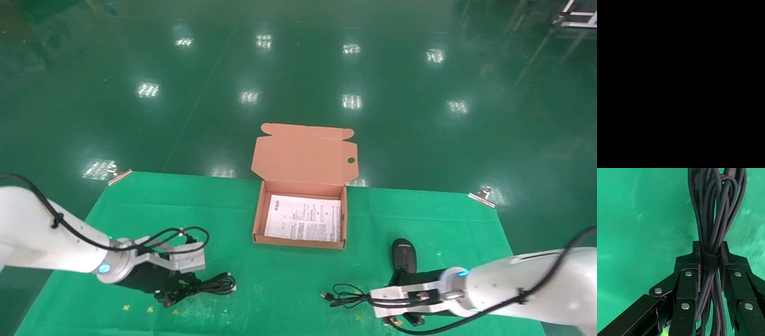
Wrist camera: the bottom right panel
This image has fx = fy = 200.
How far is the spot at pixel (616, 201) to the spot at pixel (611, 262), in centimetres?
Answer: approx 6.4 cm
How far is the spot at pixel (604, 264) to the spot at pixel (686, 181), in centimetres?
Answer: approx 12.1 cm
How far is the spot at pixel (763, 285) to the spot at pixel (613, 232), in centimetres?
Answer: approx 16.0 cm
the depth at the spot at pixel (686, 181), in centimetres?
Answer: It's roughly 19.5 cm from the lens.
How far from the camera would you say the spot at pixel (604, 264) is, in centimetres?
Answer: It's 22.2 cm away.
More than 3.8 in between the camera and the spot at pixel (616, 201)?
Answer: yes
